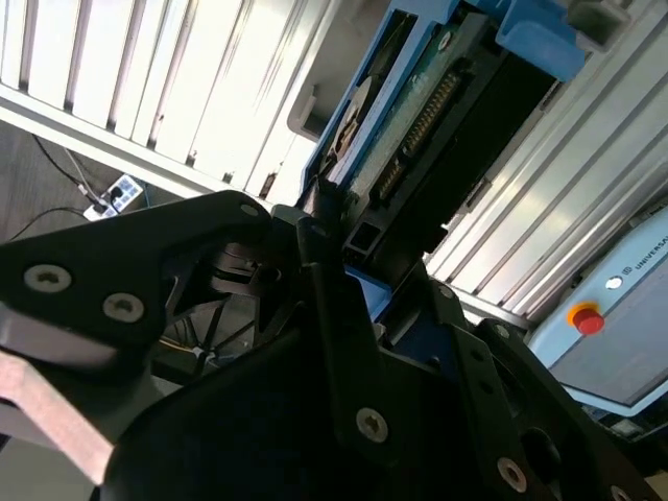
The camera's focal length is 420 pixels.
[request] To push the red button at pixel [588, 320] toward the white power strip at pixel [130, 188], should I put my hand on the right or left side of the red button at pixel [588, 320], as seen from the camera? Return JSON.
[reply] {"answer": "right"}
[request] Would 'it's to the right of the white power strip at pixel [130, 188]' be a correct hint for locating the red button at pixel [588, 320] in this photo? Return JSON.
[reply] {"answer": "yes"}
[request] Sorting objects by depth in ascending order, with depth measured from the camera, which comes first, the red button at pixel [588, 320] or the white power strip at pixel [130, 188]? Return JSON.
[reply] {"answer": "the red button"}
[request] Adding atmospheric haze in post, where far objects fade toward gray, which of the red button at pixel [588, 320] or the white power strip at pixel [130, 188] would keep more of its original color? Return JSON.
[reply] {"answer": "the red button"}
